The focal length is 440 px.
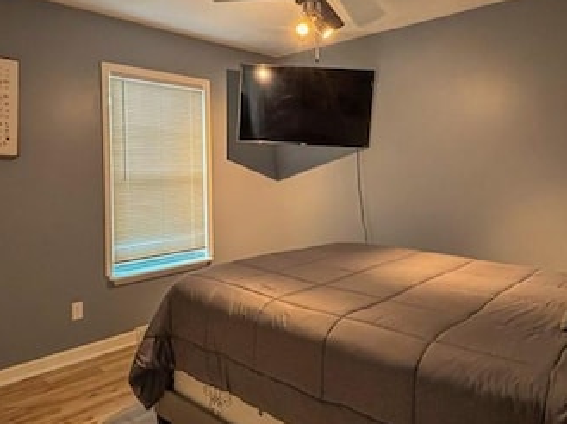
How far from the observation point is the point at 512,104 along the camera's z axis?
3167 mm

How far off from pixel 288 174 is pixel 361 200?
86 centimetres

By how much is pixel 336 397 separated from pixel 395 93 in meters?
2.84

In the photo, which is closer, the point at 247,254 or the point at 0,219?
the point at 0,219

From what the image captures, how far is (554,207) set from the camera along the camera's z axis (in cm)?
309

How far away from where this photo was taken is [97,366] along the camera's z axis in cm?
305

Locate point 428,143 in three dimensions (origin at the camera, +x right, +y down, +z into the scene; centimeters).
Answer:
(116, -57, 360)

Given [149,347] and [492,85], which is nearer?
[149,347]

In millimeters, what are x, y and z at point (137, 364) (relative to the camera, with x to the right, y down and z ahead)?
(-733, 742, 2188)

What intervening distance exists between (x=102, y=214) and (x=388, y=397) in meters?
2.49

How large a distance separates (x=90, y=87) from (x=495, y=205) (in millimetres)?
3092

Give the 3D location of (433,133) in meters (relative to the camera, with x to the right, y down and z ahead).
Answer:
(1.19, -0.65, 3.57)

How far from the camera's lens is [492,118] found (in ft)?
10.7

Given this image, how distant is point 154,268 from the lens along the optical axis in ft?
11.8

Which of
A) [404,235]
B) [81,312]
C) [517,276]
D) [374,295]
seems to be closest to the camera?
[374,295]

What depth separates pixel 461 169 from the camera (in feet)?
11.4

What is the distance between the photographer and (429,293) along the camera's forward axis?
2.10 meters

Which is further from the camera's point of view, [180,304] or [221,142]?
[221,142]

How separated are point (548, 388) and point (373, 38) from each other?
3258mm

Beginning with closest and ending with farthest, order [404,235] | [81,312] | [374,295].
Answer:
[374,295] < [81,312] < [404,235]

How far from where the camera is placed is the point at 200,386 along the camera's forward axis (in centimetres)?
211

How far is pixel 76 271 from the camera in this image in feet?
10.1

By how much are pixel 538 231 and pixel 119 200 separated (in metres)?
3.04
